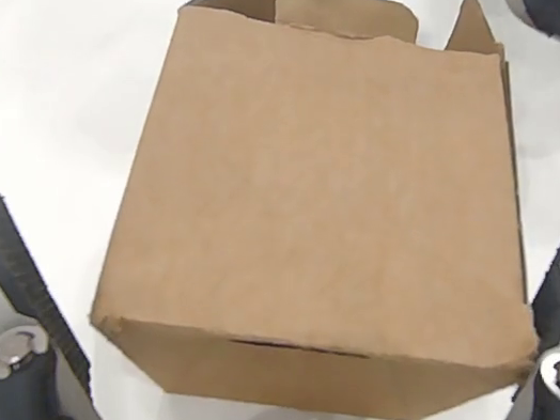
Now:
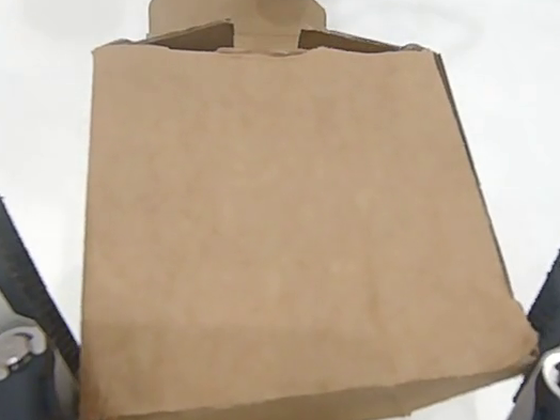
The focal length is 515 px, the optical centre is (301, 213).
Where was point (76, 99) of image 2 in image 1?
hidden
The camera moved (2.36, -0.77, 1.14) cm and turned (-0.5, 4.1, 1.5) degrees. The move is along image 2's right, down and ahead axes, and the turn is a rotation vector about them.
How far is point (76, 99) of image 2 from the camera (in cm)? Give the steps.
Match in image 1: hidden, so can't triangulate
Depth ≈ 19.9 cm
